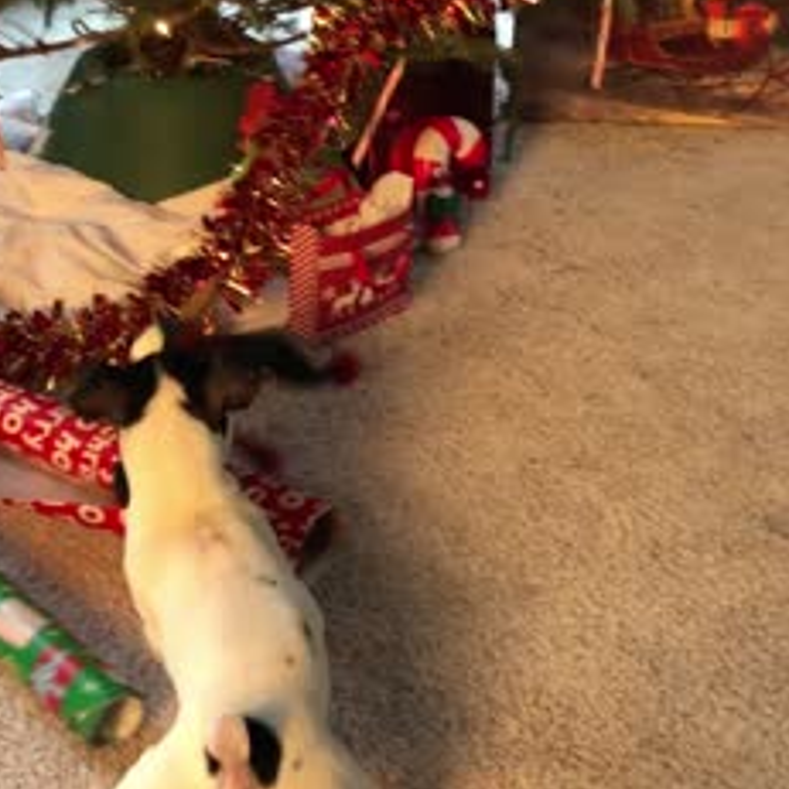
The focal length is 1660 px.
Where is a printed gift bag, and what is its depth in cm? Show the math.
Location: (353, 264)
Endpoints: (302, 336), (408, 175)
Apparent span = sqrt((408 - 302)**2 + (336 - 175)**2) = 193 px
Physical span ~ 24.2 cm
Depth = focal length * physical span / apparent span = 1660 * 24.2 / 193 = 208.1 cm
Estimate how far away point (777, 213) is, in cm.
237.1
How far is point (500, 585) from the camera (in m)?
1.76
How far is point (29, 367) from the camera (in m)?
2.01
